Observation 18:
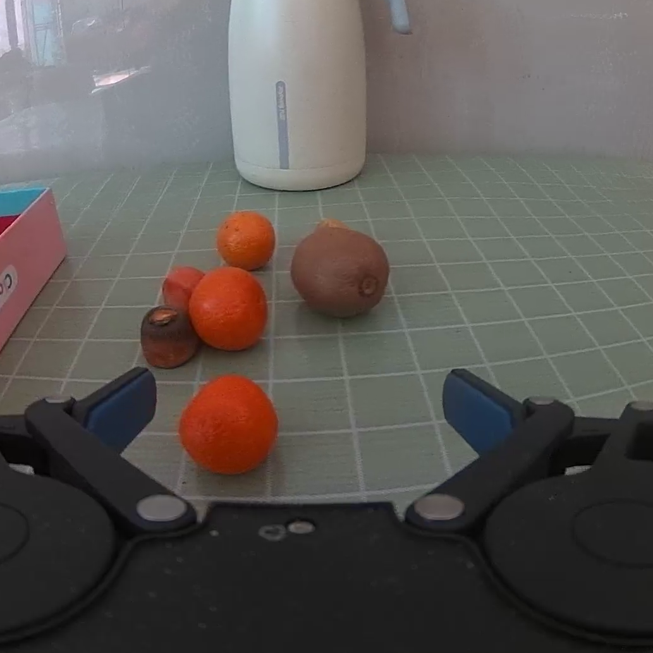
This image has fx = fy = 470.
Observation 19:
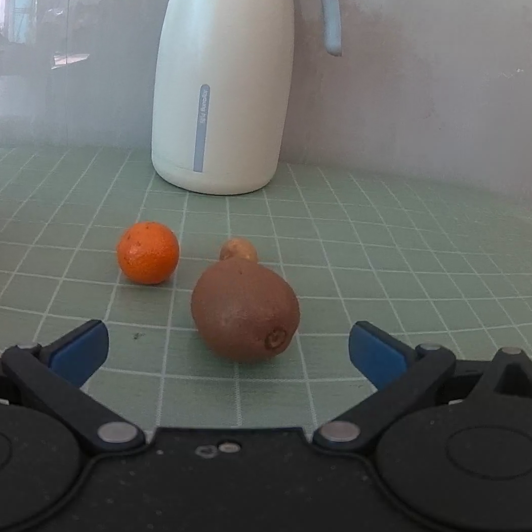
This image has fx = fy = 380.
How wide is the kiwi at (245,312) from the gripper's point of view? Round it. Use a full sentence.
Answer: The width of the kiwi at (245,312) is 6 centimeters.
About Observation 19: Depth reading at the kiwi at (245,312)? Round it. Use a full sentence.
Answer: Seen from the camera, the kiwi at (245,312) lies at a depth of 17 centimeters.
